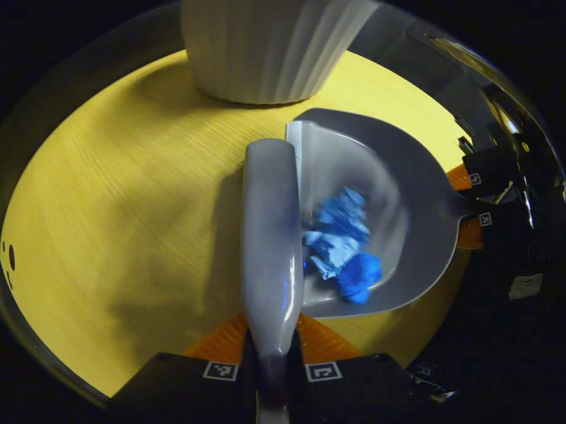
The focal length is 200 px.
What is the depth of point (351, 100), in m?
0.20
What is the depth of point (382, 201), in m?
0.17
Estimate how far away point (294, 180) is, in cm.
11.9
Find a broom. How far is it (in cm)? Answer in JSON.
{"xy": [269, 234], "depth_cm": 10.7}
